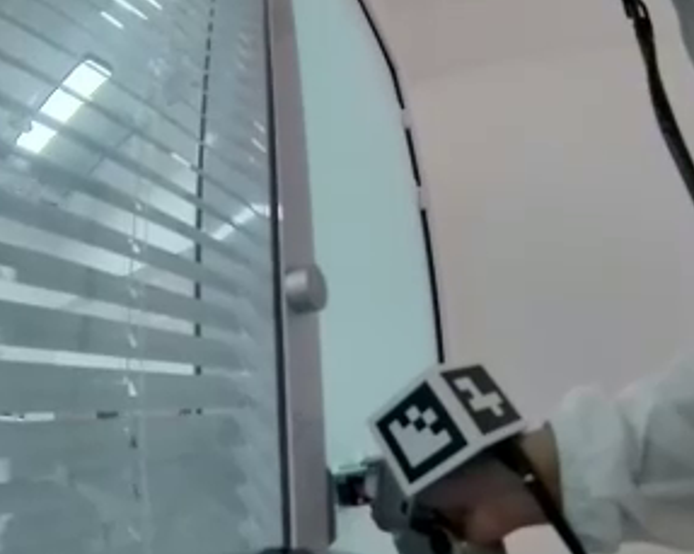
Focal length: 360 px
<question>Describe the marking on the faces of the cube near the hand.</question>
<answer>Black and white square marker patterns</answer>
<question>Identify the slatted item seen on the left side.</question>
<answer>It is a set of window blinds.</answer>
<question>From where this photo was taken, how far away is the spot at (298,240) (centimetres)?</question>
<answer>24.2 cm</answer>
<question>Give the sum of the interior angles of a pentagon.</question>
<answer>The interior angles of a pentagon add up to 540 degrees.</answer>
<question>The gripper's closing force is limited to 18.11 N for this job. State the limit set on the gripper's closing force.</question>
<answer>The closing force is limited to 18.11 N.</answer>
<question>Does the camera see the spot at (492,322) at a greater distance than the spot at (143,262)?</question>
<answer>yes</answer>
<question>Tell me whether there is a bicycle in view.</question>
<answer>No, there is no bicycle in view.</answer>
<question>What's the depth to the spot at (470,373) (centimetres)?</question>
<answer>25.9 cm</answer>
